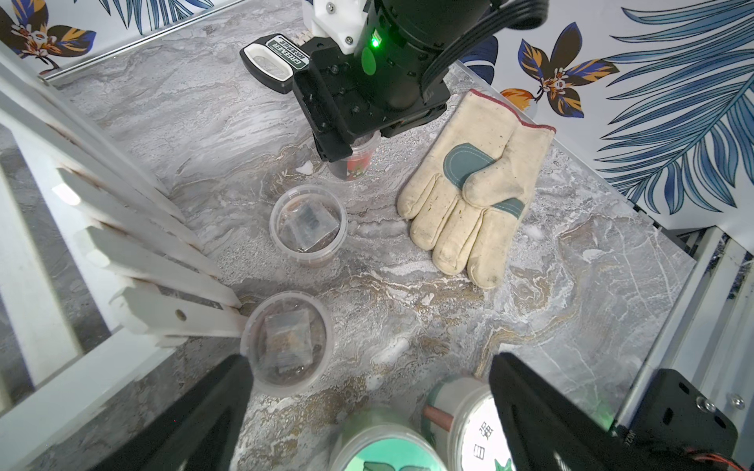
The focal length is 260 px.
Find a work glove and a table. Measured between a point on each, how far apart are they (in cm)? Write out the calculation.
Work glove: at (478, 191), depth ≈ 31.1 cm
Table: at (531, 305), depth ≈ 28.7 cm
Difference across the image ≈ 12.8 cm
Depth difference = 31.1 - 28.7 = 2.4 cm
Total distance = sqrt(difference across the image^2 + depth difference^2) = sqrt(12.8^2 + 2.4^2) = 13.0 cm
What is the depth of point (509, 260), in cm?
30.5
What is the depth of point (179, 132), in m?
0.333
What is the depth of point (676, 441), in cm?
23.9
